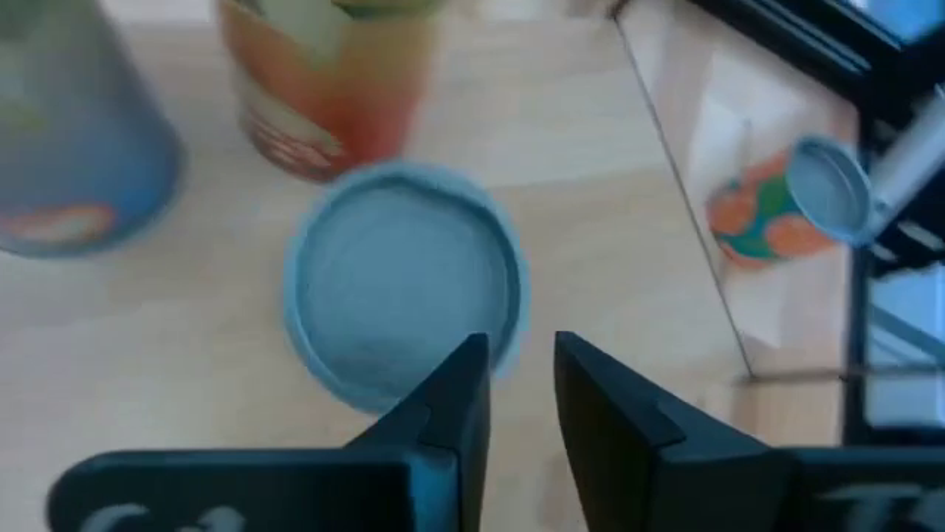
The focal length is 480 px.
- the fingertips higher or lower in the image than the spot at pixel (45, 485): higher
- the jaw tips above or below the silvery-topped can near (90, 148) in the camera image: below
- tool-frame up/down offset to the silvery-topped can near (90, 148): 4.3 cm up
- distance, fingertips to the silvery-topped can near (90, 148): 12.1 cm
